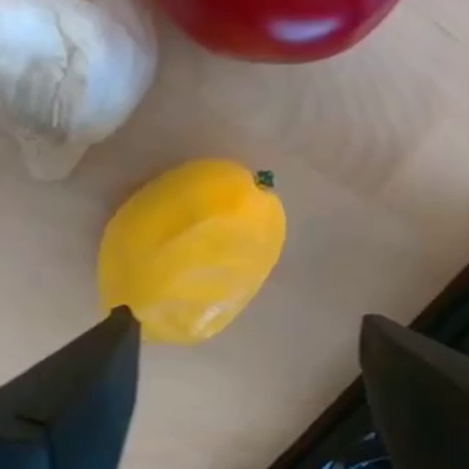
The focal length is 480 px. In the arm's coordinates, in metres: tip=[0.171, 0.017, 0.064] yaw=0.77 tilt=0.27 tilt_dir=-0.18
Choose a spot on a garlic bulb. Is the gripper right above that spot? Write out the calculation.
Garlic bulb: at (65, 32)
Going straight down, the gripper lands at: (230, 251)
Error right in the picture ≈ -0.037 m
Error up in the picture ≈ 0.058 m
Picture right, in the arm's axes = (cos(yaw), sin(yaw)) = (cos(0.77), sin(0.77)) = (0.718, 0.696)
Picture up, in the arm's axes = (-sin(yaw), cos(yaw)) = (-0.696, 0.718)
Move = error right × picture right + error up × picture up = -0.037 × (0.718, 0.696) + 0.058 × (-0.696, 0.718) = (-0.067, 0.016) m
Target = tip + move = (0.171, 0.017) + (-0.067, 0.016) = (0.104, 0.033) m
Distance to move = √((-0.067)² + 0.016²) = 0.069 m
Lined up (within 0.02 m)? 0.069 ≥ 0.02, so no
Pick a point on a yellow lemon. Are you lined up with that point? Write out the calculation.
Yellow lemon: at (195, 232)
Going straight down, the gripper lands at: (230, 251)
Error right in the picture ≈ -0.009 m
Error up in the picture ≈ 0.006 m
Picture right, in the arm's axes = (cos(yaw), sin(yaw)) = (cos(0.77), sin(0.77)) = (0.718, 0.696)
Picture up, in the arm's axes = (-sin(yaw), cos(yaw)) = (-0.696, 0.718)
Move = error right × picture right + error up × picture up = -0.009 × (0.718, 0.696) + 0.006 × (-0.696, 0.718) = (-0.011, -0.002) m
Target = tip + move = (0.171, 0.017) + (-0.011, -0.002) = (0.160, 0.015) m
Distance to move = √((-0.011)² + (-0.002)²) = 0.011 m
Lined up (within 0.02 m)? 0.011 < 0.02, so yes
